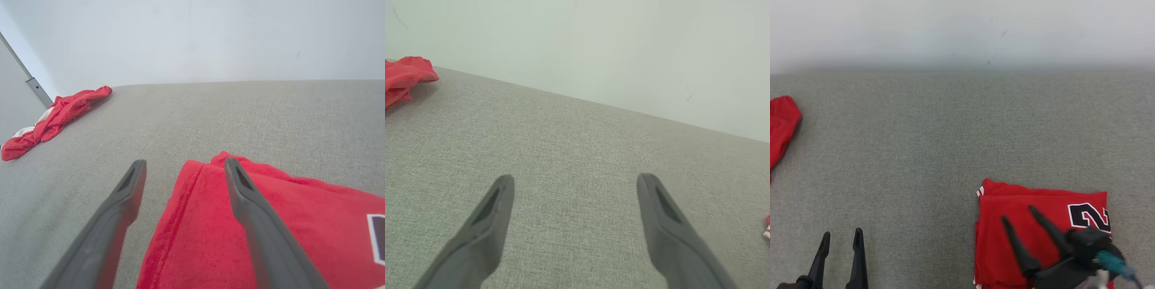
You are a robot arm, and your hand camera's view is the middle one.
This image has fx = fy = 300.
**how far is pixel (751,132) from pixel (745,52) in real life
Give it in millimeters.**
About 177 mm.

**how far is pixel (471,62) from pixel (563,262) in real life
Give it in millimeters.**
About 505 mm.

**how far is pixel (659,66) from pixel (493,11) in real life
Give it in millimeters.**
About 324 mm.

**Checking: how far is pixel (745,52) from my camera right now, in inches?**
About 23.1 in.

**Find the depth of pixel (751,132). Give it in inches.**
About 26.0 in.

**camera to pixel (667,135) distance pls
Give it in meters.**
About 0.393 m.

